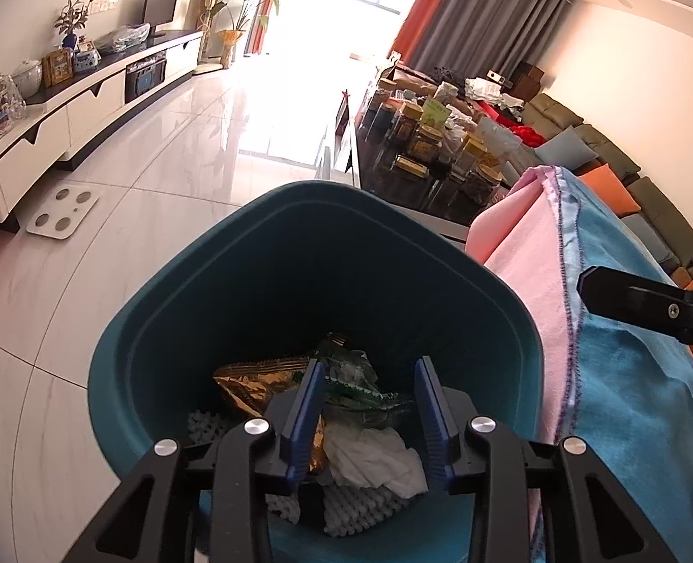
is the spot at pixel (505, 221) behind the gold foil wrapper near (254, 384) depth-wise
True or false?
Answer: true
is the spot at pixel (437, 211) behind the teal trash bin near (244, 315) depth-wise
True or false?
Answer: true
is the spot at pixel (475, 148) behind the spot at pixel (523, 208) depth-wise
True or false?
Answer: true
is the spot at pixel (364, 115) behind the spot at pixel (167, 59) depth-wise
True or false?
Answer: false
